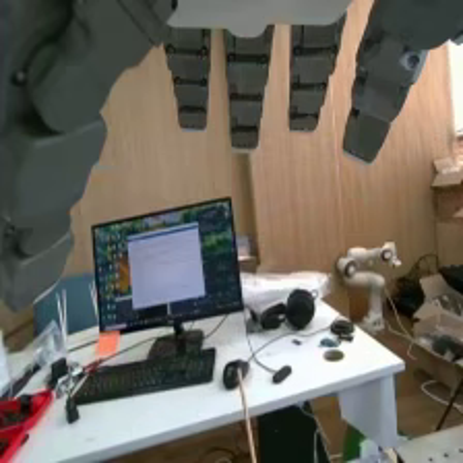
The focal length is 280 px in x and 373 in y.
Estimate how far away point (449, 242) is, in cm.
296.8
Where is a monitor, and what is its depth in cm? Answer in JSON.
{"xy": [168, 271], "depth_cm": 106.0}
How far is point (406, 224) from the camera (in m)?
2.996
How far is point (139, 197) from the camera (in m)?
2.764
